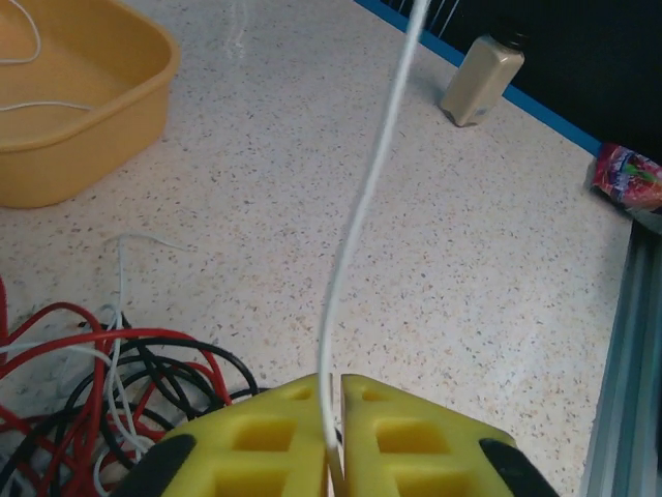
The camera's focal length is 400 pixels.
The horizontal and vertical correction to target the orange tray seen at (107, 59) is 18.5 centimetres to the left and 6.2 centimetres up.
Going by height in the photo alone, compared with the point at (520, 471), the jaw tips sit higher.
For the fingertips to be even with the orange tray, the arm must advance 28.0 centimetres.
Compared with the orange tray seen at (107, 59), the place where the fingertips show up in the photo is lower.
